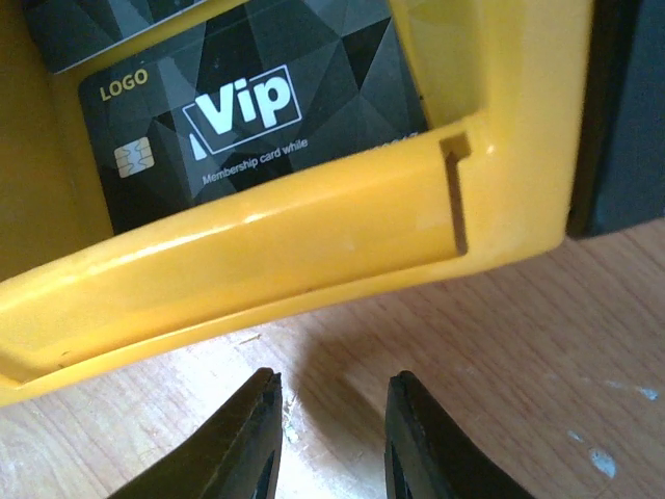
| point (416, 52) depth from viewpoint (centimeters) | 8.0 |
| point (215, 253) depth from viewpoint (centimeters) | 5.0 |
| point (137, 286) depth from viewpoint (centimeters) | 5.2 |
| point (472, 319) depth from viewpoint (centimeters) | 9.5 |
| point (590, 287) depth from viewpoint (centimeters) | 9.0 |
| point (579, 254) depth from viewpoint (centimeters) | 9.0 |
